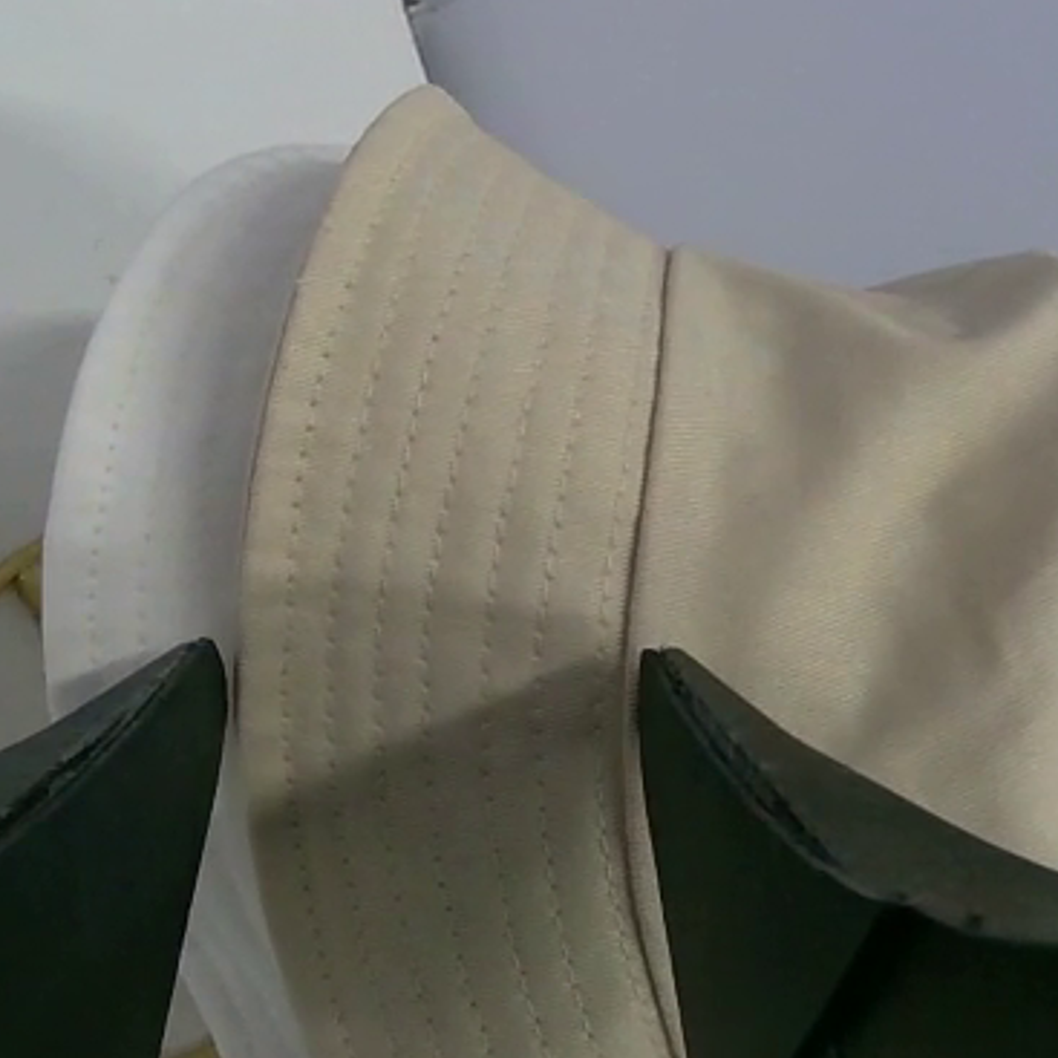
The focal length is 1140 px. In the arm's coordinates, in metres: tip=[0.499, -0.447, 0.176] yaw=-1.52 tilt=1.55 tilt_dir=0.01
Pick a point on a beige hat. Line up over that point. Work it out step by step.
Beige hat: pixel (975, 520)
Where the gripper would land: (434, 665)
Offset right in the picture ≈ 0.030 m
Offset up in the picture ≈ 0.019 m
Picture right, in the arm's axes = (cos(yaw), sin(yaw)) = (cos(-1.52), sin(-1.52)) = (0.051, -0.999)
Picture up, in the arm's axes = (-sin(yaw), cos(yaw)) = (0.999, 0.051)
Move = offset right × picture right + offset up × picture up = 0.030 × (0.051, -0.999) + 0.019 × (0.999, 0.051) = (0.021, -0.029) m
Goal = tip + move = (0.499, -0.447) + (0.021, -0.029) = (0.520, -0.476) m
Length of the move = √(0.021² + (-0.029)²) = 0.036 m
Lined up to begin with (within 0.02 m)? 0.036 ≥ 0.02, so no
